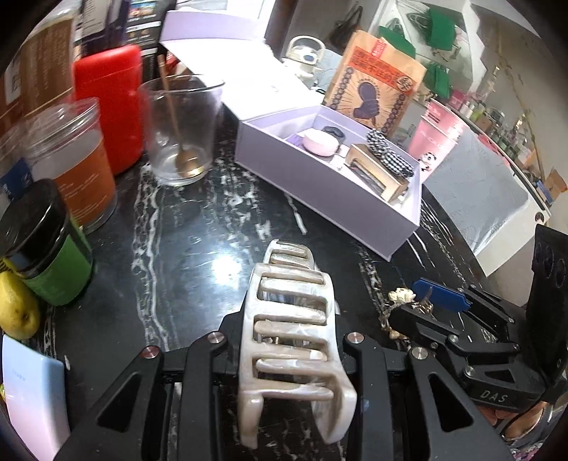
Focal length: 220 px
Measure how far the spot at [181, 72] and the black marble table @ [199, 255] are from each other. 0.267 metres
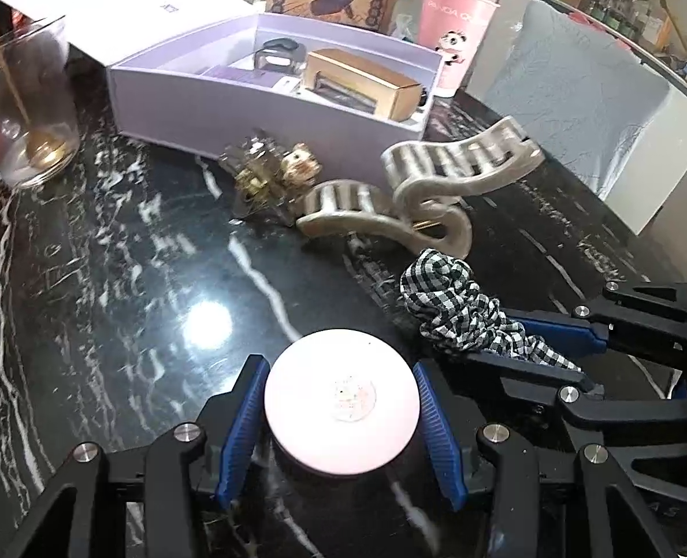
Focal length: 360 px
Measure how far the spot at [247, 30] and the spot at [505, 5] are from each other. 1.625 metres
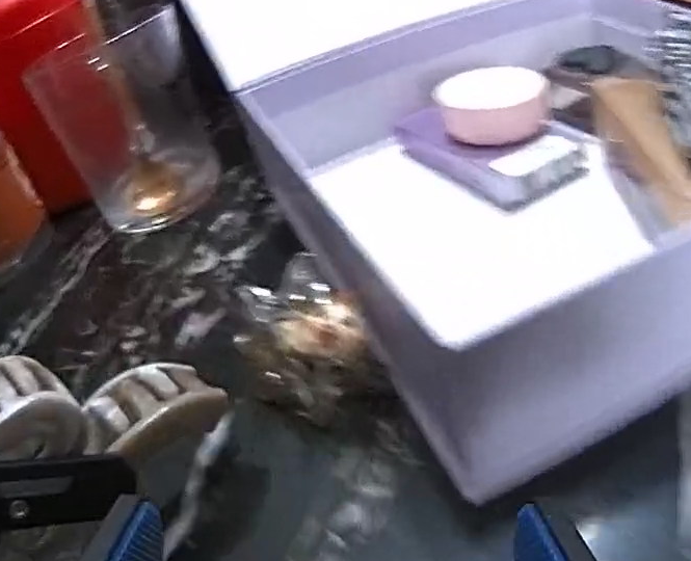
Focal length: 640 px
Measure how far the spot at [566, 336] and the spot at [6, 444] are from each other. 0.143 metres
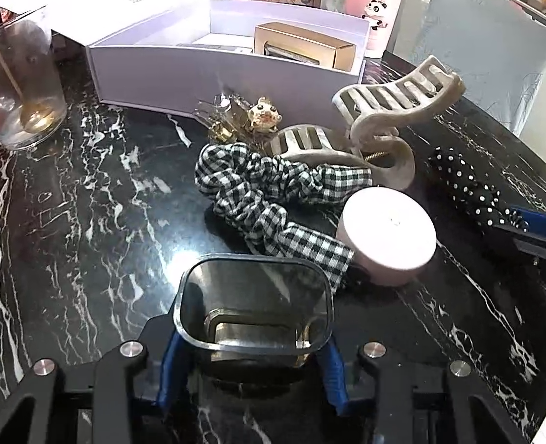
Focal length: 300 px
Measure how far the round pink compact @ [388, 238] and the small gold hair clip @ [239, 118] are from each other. 0.110 metres
